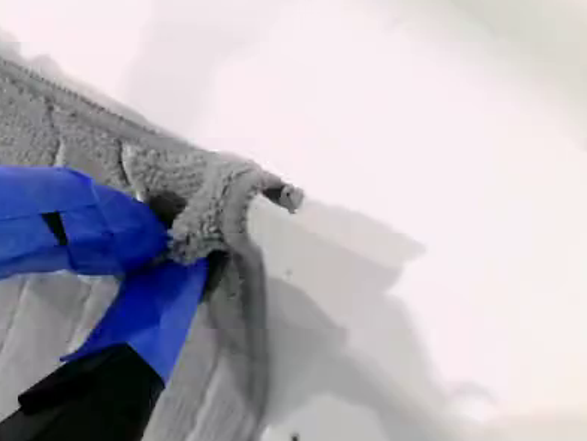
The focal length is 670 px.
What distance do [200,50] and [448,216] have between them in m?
0.071

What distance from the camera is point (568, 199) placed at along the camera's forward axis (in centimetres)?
14.0

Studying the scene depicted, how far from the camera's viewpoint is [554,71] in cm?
13.7

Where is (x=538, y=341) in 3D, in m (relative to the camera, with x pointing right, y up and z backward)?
(0.051, -0.025, -0.147)

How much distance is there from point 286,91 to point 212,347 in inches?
2.54

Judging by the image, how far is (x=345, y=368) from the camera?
16.4 cm

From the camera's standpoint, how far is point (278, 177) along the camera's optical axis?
0.529 feet

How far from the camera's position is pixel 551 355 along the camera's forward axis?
14.6 centimetres

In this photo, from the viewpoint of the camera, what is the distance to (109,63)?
174 mm

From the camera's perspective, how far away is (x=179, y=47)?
16.6cm

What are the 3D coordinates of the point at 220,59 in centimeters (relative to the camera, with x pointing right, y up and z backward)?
(-1.8, 3.9, -16.2)

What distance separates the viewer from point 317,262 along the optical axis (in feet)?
0.532

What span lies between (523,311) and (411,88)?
0.052m

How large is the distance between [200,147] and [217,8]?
3.4 cm

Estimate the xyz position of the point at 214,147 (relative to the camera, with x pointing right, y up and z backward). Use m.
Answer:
(-0.020, 0.018, -0.167)

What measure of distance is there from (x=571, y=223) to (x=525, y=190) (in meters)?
0.011

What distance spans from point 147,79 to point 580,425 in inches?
4.99

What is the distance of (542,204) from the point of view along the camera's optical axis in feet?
0.465
